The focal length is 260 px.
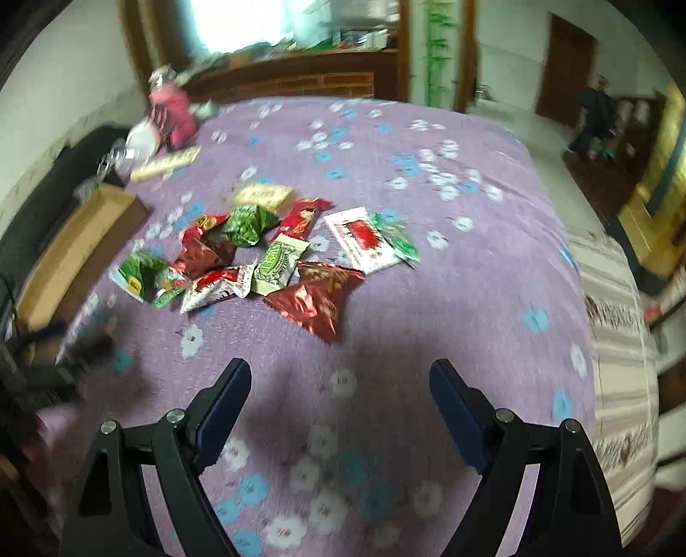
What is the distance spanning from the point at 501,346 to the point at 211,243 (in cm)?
23.9

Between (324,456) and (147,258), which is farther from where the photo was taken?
(147,258)

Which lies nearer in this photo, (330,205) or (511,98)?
(330,205)

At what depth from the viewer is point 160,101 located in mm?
320

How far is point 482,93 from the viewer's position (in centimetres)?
267.3

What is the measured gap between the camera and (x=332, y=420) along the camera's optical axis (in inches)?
5.65

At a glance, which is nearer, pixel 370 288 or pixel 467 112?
pixel 370 288

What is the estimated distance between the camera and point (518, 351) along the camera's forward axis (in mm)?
148

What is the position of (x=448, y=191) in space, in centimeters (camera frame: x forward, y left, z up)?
(24.8, -11.4, 10.3)

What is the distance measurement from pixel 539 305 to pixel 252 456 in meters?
0.23

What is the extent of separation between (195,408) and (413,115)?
486 millimetres

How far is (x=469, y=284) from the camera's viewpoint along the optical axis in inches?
7.34

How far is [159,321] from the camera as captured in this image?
0.19 meters

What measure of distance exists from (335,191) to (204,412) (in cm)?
24.3

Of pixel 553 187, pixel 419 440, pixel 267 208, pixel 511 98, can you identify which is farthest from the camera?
pixel 511 98

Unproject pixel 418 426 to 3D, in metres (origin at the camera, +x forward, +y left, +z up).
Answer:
(0.135, -0.046, -0.080)

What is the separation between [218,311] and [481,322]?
19.8 centimetres

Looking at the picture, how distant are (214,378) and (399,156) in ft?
1.01

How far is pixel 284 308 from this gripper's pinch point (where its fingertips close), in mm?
52

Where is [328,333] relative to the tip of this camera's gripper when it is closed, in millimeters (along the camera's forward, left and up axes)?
(25, 8, 11)

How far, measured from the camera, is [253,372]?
0.16 metres

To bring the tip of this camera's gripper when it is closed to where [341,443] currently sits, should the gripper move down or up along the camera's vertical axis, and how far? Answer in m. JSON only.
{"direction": "down", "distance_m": 0.053}

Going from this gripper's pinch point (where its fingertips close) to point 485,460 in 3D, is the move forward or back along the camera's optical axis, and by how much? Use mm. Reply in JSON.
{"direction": "back", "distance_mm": 71}

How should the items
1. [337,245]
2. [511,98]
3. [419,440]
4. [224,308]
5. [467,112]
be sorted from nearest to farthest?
[419,440] → [224,308] → [337,245] → [467,112] → [511,98]

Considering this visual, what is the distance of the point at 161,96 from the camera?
12.92 inches

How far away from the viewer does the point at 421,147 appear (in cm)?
30.0

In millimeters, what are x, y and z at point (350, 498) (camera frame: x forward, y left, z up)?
(114, -6, -118)
